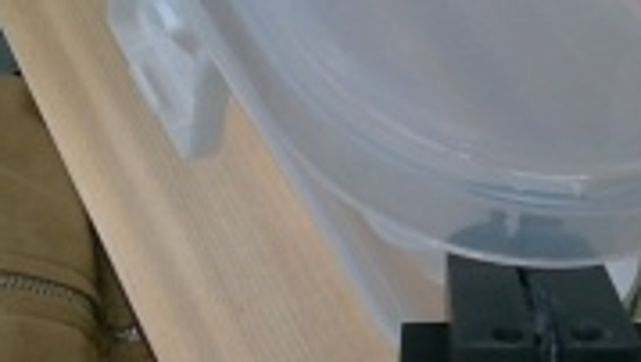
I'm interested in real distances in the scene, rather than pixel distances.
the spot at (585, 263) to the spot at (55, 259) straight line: 24.1 centimetres
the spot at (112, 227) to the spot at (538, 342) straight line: 26.0 centimetres
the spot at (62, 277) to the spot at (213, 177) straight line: 6.4 centimetres
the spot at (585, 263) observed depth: 9.8 centimetres
